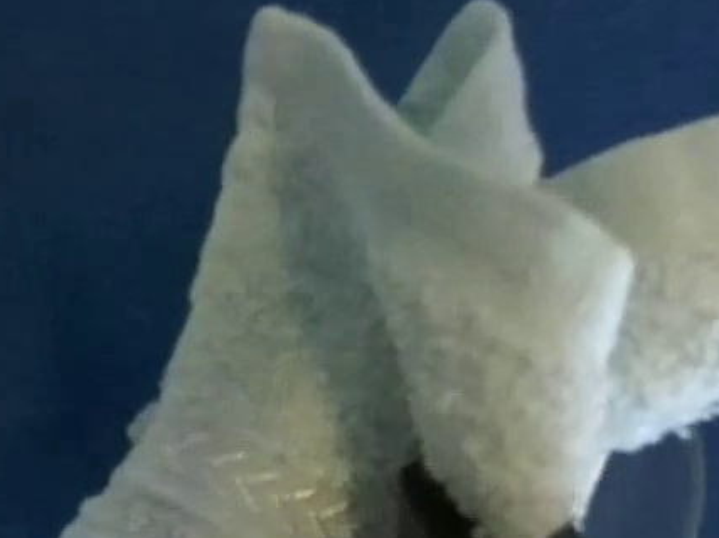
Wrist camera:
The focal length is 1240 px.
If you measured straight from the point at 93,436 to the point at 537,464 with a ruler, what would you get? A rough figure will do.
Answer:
6in
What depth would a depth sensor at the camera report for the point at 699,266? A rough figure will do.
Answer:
6in
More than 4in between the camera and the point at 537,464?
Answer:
yes
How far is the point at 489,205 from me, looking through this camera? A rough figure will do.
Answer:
6in
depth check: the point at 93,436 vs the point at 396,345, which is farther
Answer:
the point at 93,436
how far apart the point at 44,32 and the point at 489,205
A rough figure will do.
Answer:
6in
